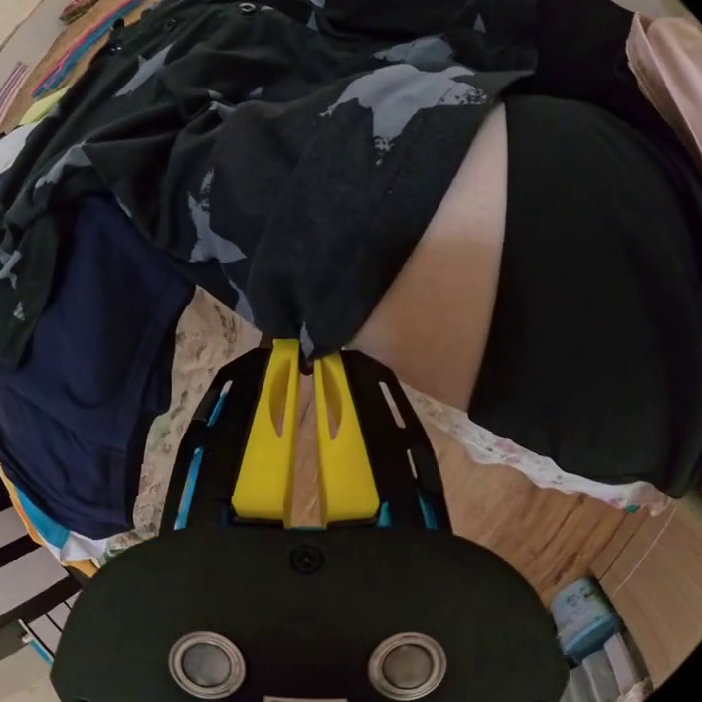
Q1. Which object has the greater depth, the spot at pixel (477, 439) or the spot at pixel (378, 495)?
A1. The spot at pixel (477, 439)

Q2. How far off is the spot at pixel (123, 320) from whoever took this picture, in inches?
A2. Approximately 8.2 inches

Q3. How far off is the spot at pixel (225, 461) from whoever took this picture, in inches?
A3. Approximately 2.6 inches

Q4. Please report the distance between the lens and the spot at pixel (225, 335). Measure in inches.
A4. Approximately 16.7 inches

